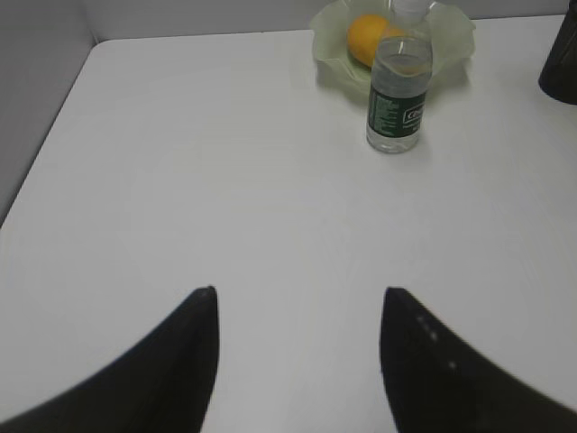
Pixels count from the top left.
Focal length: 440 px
Say whether point (x=516, y=122) is located less than 50 inches from the camera that shot this. Write 1 for yes and 0 for no.
1
What's the camera's distance to point (x=88, y=363)? [inches] Just the number.
14.1
What's the camera depth reading for point (x=524, y=183)? [inches] Just the number.
18.1
Point (x=516, y=122) to point (x=223, y=173), how far? [inches] Just the number.
13.6
